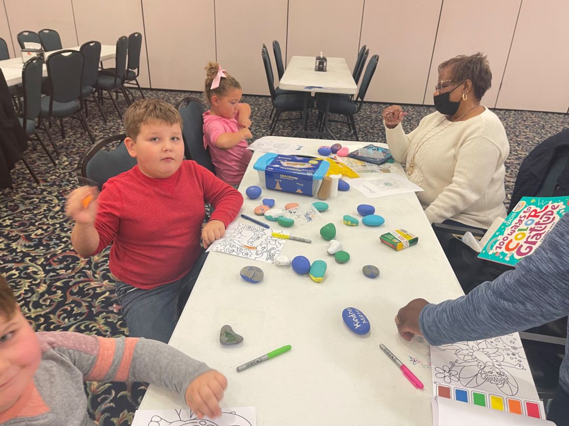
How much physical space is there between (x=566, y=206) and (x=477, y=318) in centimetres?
66

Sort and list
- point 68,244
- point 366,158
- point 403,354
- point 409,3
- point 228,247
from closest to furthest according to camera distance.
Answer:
point 403,354
point 228,247
point 366,158
point 68,244
point 409,3

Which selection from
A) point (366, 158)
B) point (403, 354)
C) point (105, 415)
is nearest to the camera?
point (403, 354)

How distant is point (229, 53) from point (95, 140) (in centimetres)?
275

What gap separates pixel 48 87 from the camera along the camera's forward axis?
368 cm

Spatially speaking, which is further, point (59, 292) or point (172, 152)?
point (59, 292)

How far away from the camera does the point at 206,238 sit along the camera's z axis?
124cm

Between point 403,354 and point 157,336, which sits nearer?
point 403,354

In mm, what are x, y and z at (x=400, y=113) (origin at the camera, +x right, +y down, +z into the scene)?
(608, -522, 1983)

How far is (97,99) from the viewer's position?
212 inches

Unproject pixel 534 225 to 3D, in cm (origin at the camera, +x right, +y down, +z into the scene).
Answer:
(79, 4, 119)

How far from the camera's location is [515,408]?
75 centimetres

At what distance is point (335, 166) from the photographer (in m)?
1.83

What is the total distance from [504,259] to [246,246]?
0.80 m

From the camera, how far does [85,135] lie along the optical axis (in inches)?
172

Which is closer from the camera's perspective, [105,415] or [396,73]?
[105,415]

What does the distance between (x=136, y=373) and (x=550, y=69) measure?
23.0 feet

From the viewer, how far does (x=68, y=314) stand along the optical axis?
1.95 metres

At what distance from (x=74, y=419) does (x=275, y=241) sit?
0.71 m

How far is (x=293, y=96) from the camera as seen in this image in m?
4.33

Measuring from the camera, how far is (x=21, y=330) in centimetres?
64

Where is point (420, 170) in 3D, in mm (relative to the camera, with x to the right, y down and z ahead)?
(664, -210, 1848)

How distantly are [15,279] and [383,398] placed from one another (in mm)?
2241
